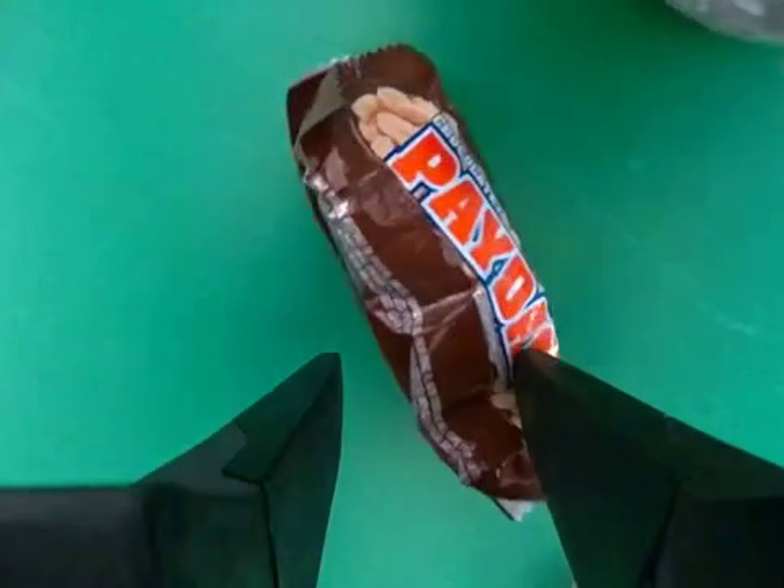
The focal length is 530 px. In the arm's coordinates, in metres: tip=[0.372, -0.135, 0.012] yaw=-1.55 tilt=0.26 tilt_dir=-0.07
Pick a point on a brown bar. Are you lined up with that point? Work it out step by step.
Brown bar: at (425, 262)
Going straight down, the gripper lands at: (427, 382)
Gap right in the picture ≈ -0.002 m
Gap up in the picture ≈ 0.026 m
Picture right, in the arm's axes = (cos(yaw), sin(yaw)) = (cos(-1.55), sin(-1.55)) = (0.021, -1.000)
Picture up, in the arm's axes = (-sin(yaw), cos(yaw)) = (1.000, 0.021)
Move = gap right × picture right + gap up × picture up = -0.002 × (0.021, -1.000) + 0.026 × (1.000, 0.021) = (0.026, 0.003) m
Target = tip + move = (0.372, -0.135) + (0.026, 0.003) = (0.398, -0.132) m
Length of the move = √(0.026² + 0.003²) = 0.026 m
Lined up (within 0.02 m)? 0.026 ≥ 0.02, so no
